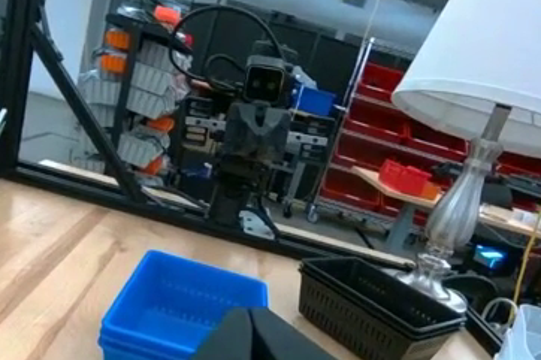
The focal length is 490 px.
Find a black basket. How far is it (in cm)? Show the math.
Location: (374, 314)
Edges: (302, 277), (436, 352)
Span in pixels = sqrt((436 - 302)^2 + (352 - 277)^2) = 154 px
Actual span: about 15.6 cm
Distance = focal length * actual span / span in pixels = 490 * 15.6 / 154 = 49.6 cm
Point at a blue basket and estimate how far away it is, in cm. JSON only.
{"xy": [178, 295], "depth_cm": 44.8}
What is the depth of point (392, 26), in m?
4.272
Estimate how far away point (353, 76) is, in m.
4.114
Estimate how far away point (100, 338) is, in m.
0.312
